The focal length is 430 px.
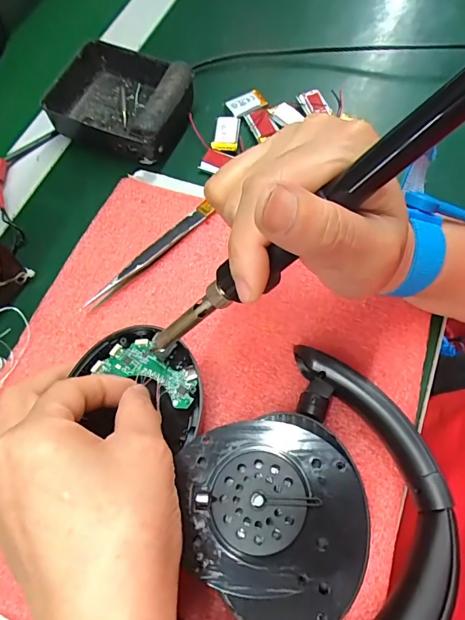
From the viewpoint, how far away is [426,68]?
370 millimetres

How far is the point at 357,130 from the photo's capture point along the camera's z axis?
15.8cm

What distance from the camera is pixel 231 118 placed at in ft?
1.101

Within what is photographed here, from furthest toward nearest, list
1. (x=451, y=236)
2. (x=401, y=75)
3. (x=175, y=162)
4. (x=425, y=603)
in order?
(x=401, y=75) > (x=175, y=162) > (x=451, y=236) > (x=425, y=603)

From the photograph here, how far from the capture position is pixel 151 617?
13.4cm

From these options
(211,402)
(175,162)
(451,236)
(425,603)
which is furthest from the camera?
(175,162)

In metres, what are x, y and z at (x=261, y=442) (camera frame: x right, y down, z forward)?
(0.014, 0.061, 0.202)

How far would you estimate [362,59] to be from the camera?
37.2 centimetres

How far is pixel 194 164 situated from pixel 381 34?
0.219 m

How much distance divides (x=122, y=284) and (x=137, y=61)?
0.630 feet

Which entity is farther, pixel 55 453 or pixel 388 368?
pixel 388 368

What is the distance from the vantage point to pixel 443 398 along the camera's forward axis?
0.405 meters

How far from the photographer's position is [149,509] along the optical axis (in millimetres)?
150

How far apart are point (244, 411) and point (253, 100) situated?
0.804ft

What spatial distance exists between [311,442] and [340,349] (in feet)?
0.235

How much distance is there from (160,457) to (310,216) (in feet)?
0.349

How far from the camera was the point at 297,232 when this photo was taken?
0.136 m

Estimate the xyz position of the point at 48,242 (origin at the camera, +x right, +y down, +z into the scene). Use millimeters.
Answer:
(-128, -47, 303)

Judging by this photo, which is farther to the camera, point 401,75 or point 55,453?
point 401,75

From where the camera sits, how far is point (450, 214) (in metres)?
0.222

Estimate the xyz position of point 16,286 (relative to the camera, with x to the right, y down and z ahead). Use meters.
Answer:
(-0.141, -0.015, 0.283)

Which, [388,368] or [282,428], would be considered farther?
[388,368]

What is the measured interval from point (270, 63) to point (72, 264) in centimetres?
25.2
